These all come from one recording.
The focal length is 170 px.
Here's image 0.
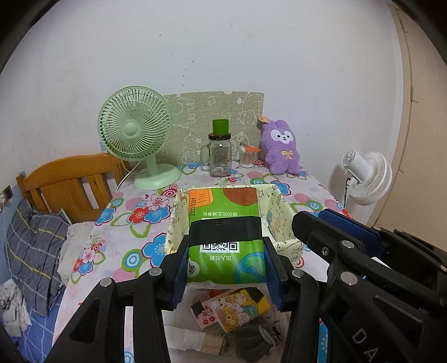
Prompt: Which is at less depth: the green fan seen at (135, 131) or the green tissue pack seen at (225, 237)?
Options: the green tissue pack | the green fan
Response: the green tissue pack

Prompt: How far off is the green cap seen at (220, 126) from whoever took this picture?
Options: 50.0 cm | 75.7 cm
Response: 50.0 cm

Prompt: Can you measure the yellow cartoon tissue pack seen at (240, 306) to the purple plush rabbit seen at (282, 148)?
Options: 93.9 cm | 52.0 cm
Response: 52.0 cm

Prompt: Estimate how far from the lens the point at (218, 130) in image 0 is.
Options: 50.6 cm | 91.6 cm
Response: 50.6 cm

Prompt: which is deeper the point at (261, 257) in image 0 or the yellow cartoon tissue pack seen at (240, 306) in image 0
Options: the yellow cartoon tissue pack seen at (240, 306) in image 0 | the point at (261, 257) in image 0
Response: the yellow cartoon tissue pack seen at (240, 306) in image 0

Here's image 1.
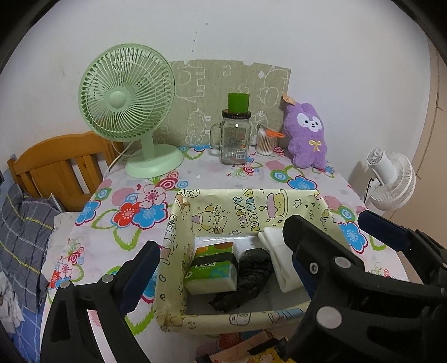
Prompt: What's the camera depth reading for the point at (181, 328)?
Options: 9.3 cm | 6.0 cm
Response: 9.3 cm

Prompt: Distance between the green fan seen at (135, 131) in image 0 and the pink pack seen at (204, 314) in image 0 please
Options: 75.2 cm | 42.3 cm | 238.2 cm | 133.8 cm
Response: 42.3 cm

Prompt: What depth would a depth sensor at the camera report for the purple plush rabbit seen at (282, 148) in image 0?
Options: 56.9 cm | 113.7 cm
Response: 56.9 cm

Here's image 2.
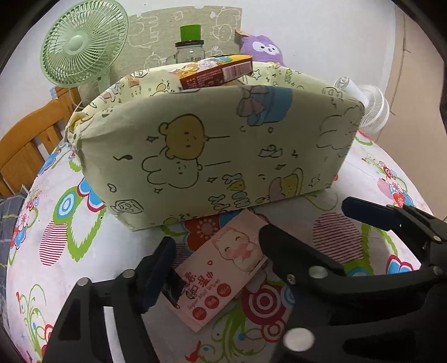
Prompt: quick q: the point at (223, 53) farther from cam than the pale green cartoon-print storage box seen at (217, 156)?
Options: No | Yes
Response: Yes

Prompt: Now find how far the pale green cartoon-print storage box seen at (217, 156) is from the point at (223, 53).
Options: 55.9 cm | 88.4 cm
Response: 55.9 cm

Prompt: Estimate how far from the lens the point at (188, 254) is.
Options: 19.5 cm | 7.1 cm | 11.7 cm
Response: 11.7 cm

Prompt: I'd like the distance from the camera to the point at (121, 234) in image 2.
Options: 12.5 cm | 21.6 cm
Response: 12.5 cm

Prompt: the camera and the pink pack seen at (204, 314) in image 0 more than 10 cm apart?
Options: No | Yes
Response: Yes

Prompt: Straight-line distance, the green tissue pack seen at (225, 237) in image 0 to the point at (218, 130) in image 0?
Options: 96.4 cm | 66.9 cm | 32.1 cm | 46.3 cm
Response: 46.3 cm

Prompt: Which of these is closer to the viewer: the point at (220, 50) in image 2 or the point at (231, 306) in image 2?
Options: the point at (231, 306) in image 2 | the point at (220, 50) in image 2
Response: the point at (231, 306) in image 2

